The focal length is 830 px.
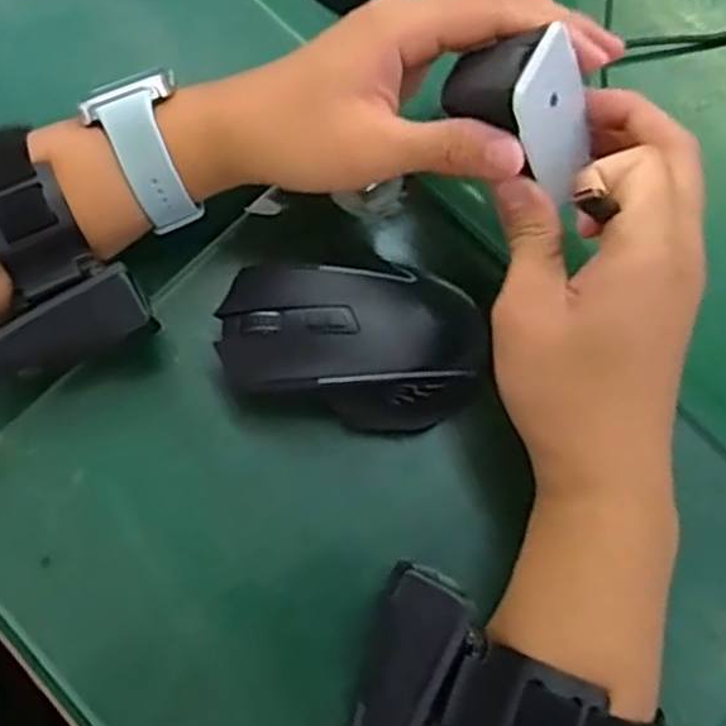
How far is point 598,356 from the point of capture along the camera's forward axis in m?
0.301

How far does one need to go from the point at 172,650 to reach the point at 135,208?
0.629 feet

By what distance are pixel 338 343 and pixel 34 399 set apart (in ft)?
0.470

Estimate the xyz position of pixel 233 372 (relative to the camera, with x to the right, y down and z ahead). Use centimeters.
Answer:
(-5.6, 0.4, 35.9)

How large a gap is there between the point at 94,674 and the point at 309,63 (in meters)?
0.269

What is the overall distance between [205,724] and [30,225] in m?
0.218

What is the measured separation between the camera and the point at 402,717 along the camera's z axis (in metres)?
0.300

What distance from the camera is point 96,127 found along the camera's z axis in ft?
1.111

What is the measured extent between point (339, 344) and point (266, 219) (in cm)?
8.9

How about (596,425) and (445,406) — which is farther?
(445,406)

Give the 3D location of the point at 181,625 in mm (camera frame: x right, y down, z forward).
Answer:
(-78, 113, 358)

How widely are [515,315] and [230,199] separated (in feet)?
0.509

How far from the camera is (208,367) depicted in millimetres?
385

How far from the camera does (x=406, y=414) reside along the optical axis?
1.212 ft

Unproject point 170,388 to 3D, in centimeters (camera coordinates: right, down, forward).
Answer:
(-8.9, 1.2, 38.1)

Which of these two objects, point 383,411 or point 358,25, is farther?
point 383,411

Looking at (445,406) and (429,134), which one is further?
(445,406)

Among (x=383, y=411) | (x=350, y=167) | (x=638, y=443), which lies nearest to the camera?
(x=638, y=443)

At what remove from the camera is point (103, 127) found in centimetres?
33.6

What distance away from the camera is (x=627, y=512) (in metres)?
0.297

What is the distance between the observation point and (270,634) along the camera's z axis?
35.7cm

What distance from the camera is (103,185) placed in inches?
13.61

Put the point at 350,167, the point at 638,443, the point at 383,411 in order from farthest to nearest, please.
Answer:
the point at 383,411 > the point at 350,167 > the point at 638,443
